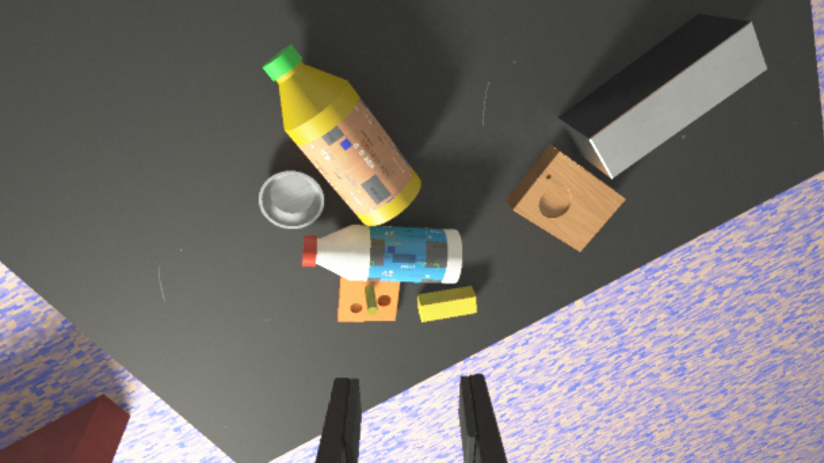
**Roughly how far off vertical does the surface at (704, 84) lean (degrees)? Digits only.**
90

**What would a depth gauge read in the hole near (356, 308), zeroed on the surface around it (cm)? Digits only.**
0.5

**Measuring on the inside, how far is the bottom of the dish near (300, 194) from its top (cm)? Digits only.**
1.5

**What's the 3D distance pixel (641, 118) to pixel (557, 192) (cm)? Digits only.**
11.6

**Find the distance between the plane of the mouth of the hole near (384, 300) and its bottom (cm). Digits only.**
0.7

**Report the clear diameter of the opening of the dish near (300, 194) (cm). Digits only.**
5.5

